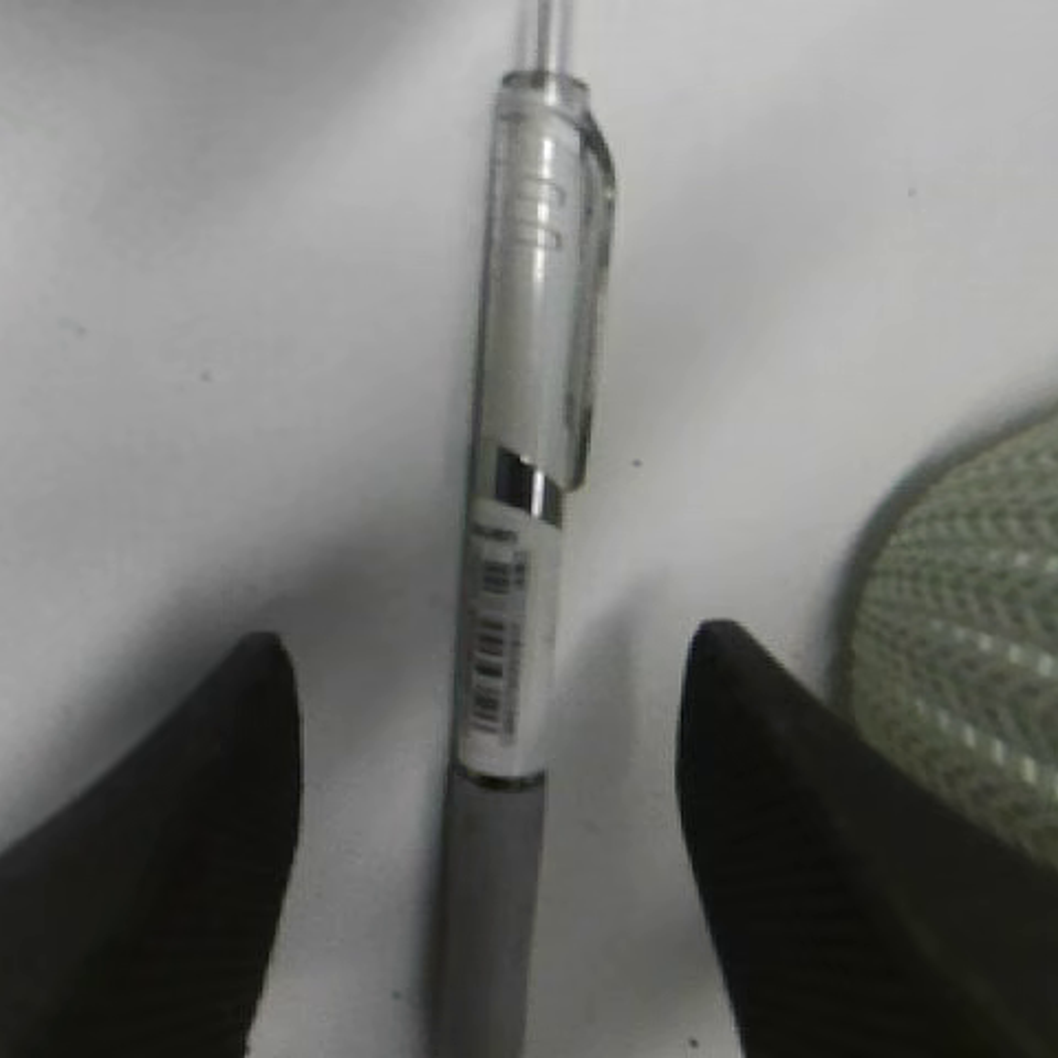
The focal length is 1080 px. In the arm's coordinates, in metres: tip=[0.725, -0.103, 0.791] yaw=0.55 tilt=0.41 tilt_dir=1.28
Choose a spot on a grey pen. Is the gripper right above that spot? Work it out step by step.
Grey pen: pixel (527, 574)
Spot straight below the gripper: (468, 685)
Offset right in the picture ≈ 0.008 m
Offset up in the picture ≈ 0.014 m
Picture right, in the arm's axes = (cos(yaw), sin(yaw)) = (cos(0.55), sin(0.55)) = (0.853, 0.523)
Picture up, in the arm's axes = (-sin(yaw), cos(yaw)) = (-0.523, 0.853)
Move = offset right · picture right + offset up · picture up = 0.008 · (0.853, 0.523) + 0.014 · (-0.523, 0.853) = (0.000, 0.016) m
Goal = tip + move = (0.725, -0.103) + (0.000, 0.016) = (0.725, -0.087) m
Distance to move = √(0.000² + 0.016²) = 0.016 m
Lined up (within 0.02 m)? 0.016 < 0.02, so yes
